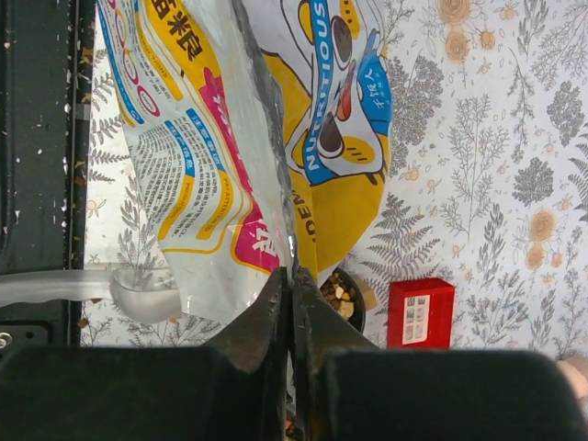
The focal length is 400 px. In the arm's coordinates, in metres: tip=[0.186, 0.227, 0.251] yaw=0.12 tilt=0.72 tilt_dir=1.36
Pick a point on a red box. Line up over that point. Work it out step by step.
Red box: pixel (421, 300)
Going straight down, the gripper lands at: (279, 259)
Offset right in the image ≈ 0.206 m
Offset up in the image ≈ -0.123 m
Image right, in the arm's axes = (cos(yaw), sin(yaw)) = (cos(0.12), sin(0.12)) = (0.993, 0.120)
Image up, in the arm's axes = (-sin(yaw), cos(yaw)) = (-0.120, 0.993)
Move = offset right * image right + offset up * image up = 0.206 * (0.993, 0.120) + (-0.123) * (-0.120, 0.993) = (0.219, -0.097) m
Goal = tip + move = (0.186, 0.227) + (0.219, -0.097) = (0.405, 0.130) m
Distance to move = sqrt(0.219^2 + (-0.097)^2) = 0.240 m
Lined up already (within 0.02 m)? 0.240 >= 0.02, so no
